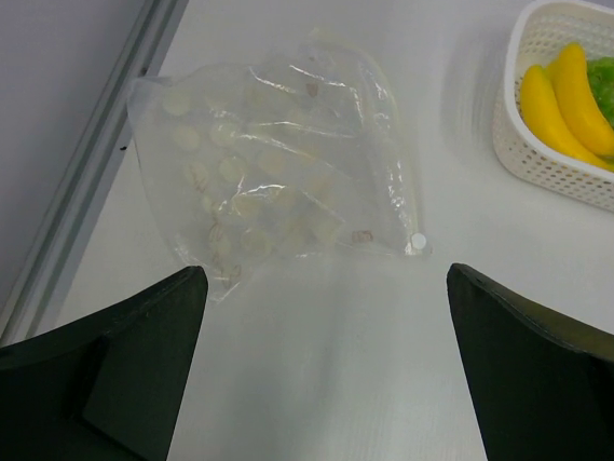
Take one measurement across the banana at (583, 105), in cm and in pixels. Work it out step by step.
Physical size ≈ 13.5 cm
Edge pixels: (559, 55), (609, 157)
Size in pixels = √((609 - 559)² + (157 - 55)²) = 114 px
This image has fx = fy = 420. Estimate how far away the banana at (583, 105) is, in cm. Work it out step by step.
Depth = focal length · physical size / size in pixels = 420 · 13.5 / 114 = 49.7 cm
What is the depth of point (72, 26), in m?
0.458
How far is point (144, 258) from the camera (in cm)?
42.3
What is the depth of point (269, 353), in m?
0.399
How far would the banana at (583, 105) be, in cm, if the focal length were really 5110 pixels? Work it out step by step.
Depth = focal length · physical size / size in pixels = 5110 · 13.5 / 114 = 605.1 cm
